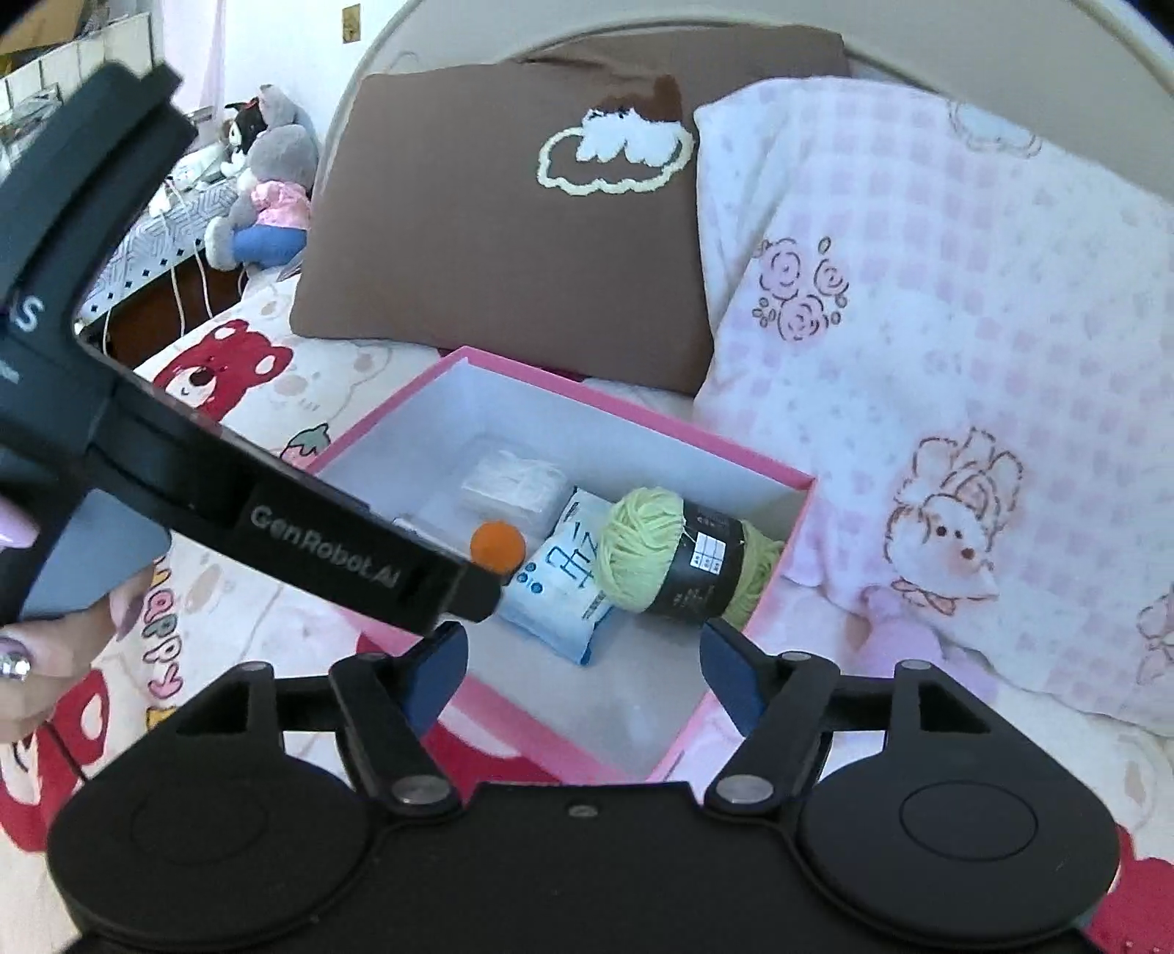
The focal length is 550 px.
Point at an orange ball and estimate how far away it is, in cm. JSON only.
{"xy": [497, 545], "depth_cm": 38.1}
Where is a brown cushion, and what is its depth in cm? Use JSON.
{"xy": [529, 221], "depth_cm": 45.9}
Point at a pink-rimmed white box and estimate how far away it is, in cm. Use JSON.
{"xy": [660, 450], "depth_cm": 36.3}
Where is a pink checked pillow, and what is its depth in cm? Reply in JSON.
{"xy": [954, 368], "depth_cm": 27.8}
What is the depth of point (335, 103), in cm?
82.0
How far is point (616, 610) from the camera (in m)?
0.37
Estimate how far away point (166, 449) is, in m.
0.07
